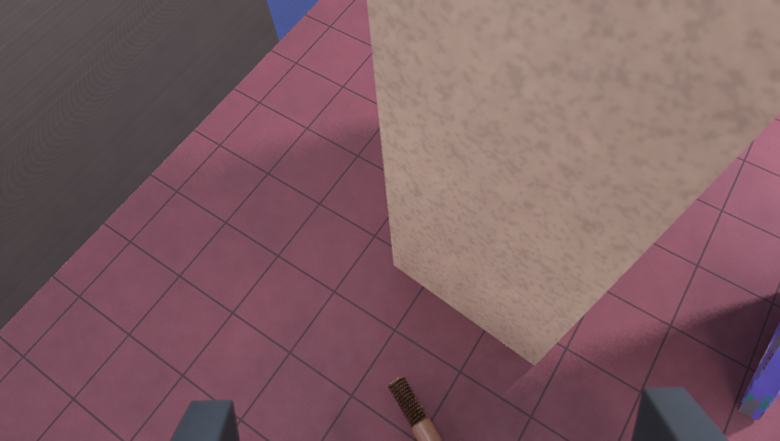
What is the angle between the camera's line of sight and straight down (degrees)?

26

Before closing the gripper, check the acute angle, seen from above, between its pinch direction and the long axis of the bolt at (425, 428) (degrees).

61

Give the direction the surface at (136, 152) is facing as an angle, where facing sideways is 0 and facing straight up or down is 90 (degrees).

0

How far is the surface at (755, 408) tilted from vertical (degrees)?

0

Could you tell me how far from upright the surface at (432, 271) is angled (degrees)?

0

